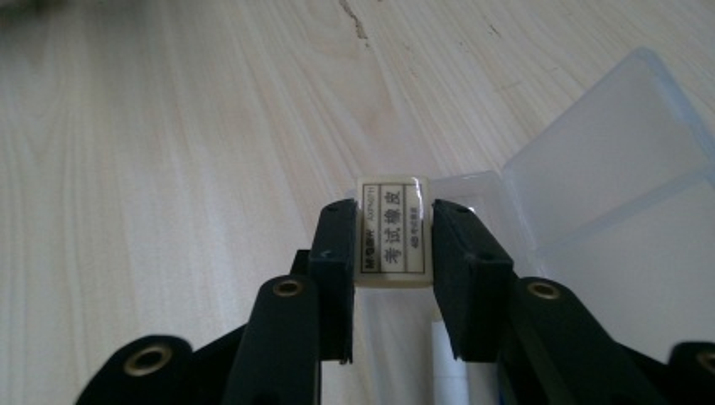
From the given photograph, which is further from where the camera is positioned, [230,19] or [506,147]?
[230,19]

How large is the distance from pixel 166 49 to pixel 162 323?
170 millimetres

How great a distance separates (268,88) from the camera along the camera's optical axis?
217 millimetres

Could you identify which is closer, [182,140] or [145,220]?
[145,220]

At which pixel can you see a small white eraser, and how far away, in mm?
[392, 230], 92 mm

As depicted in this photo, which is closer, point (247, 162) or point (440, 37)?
point (247, 162)

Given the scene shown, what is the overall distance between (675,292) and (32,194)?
0.27 m

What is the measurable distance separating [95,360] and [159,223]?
0.208ft

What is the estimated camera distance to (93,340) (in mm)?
157

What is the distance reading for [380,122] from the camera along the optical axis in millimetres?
206

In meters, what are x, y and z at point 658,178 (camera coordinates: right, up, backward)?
(0.086, 0.007, -0.104)

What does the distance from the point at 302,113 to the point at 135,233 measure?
10.6 cm

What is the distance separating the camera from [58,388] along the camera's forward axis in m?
0.15

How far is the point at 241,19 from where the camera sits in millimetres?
244

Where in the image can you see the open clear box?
(607,210)

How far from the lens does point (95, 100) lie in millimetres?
214

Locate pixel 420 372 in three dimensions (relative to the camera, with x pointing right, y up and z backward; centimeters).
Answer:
(2.6, -7.0, -15.1)

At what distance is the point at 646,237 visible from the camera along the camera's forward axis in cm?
10.8

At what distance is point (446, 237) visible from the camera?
8.1 cm
